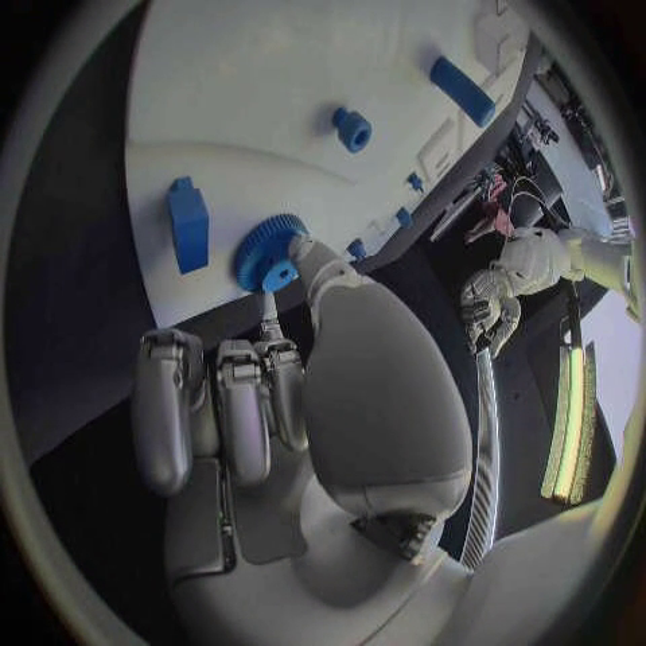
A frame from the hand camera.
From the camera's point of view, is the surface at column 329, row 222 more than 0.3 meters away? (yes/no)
No
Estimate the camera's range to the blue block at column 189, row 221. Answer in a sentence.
The blue block at column 189, row 221 has a depth from the camera of 0.048 meters.
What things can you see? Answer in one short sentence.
I can see a white board with several blue parts on it, my grey robotic hand, another robotic hand, and a glowing light strip.
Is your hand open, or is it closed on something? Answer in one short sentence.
My hand is closed on a blue toothed part, pinched between the thumb and a finger.
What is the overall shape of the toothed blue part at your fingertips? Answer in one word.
Round
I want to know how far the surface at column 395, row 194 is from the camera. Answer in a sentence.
The estimated depth of the surface at column 395, row 194 from the camera is 0.196 meters.
